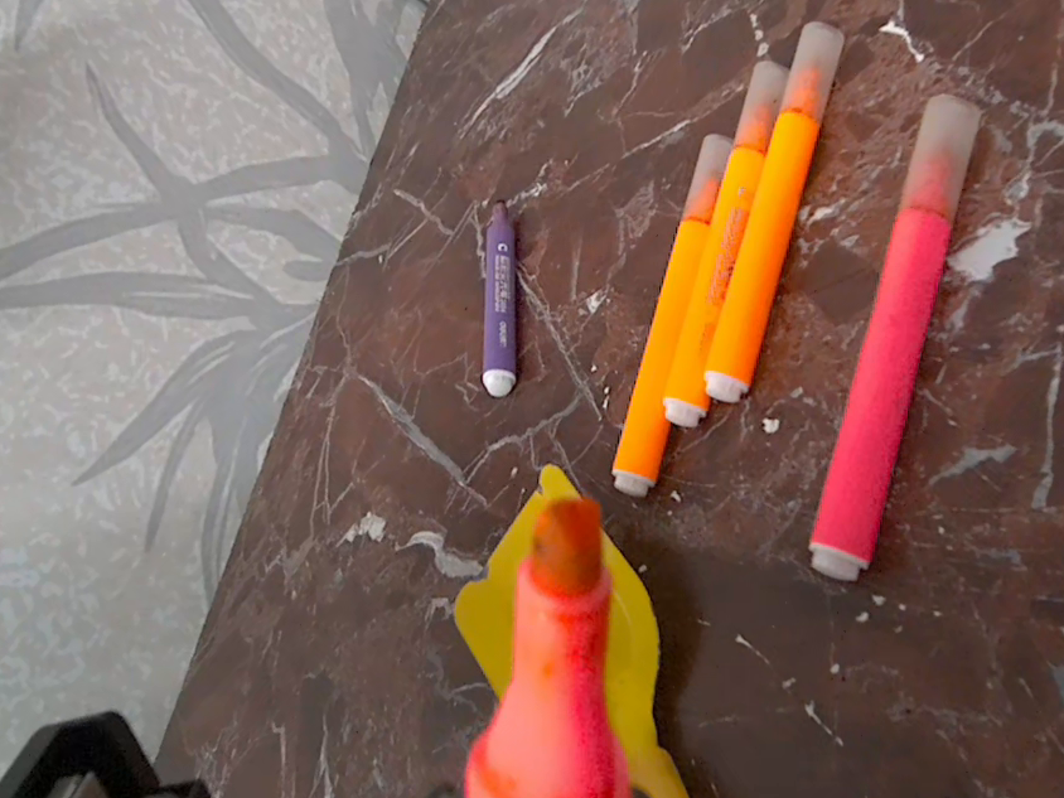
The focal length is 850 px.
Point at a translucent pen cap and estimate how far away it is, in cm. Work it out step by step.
Position in the image: (948, 125)
Endpoints: (928, 209), (957, 98)
Apparent span = √((957 - 928)² + (209 - 98)²) = 115 px
Real span ≈ 3.3 cm
Distance from the camera = focal length × real span / apparent span = 850 × 3.3 / 115 = 24.4 cm
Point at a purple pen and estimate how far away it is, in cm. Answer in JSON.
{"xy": [502, 225], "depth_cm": 46.0}
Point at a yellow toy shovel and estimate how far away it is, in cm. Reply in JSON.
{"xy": [485, 603], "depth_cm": 31.9}
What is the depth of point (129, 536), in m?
0.662
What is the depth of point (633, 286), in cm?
36.0
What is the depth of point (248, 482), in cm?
71.6
